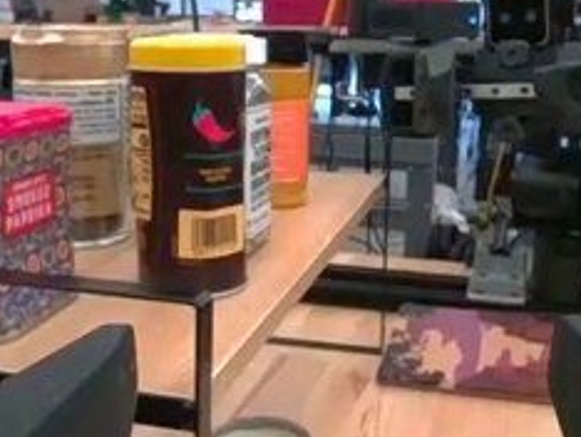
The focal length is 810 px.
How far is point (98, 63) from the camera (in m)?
0.396
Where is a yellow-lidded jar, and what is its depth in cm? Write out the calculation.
Pixel: (187, 65)
Opposite edges: (130, 164), (244, 163)
Size in the image = √((244 − 130)² + (164 − 163)²) = 114 px
True size ≈ 4.7 cm
Depth = focal length × true size ÷ size in the image = 810 × 4.7 ÷ 114 = 33.4 cm
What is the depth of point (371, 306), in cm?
75.4
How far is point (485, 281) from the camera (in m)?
0.761
